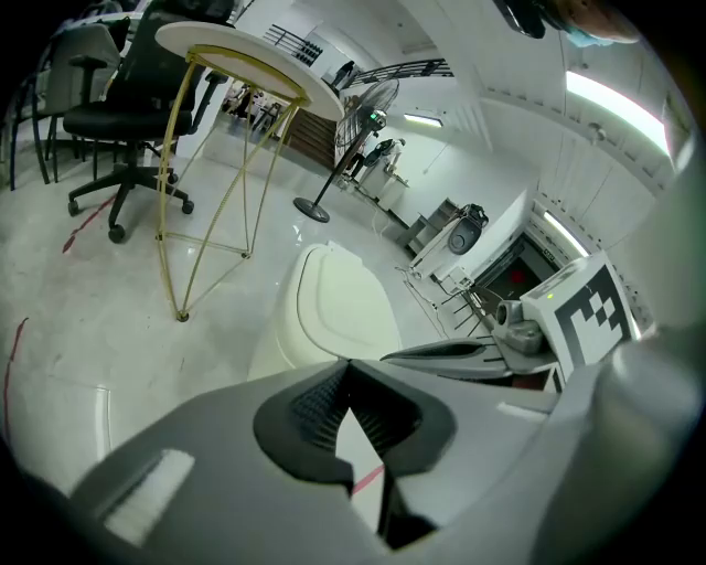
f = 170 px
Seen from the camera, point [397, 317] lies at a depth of 118.8 cm.
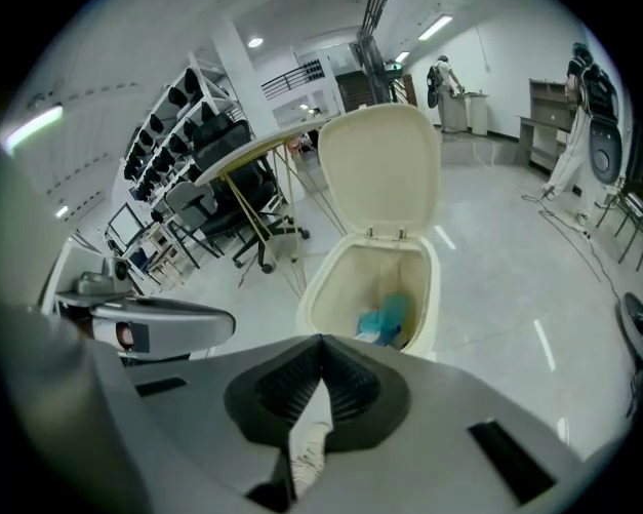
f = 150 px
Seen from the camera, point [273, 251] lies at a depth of 121.3 cm.
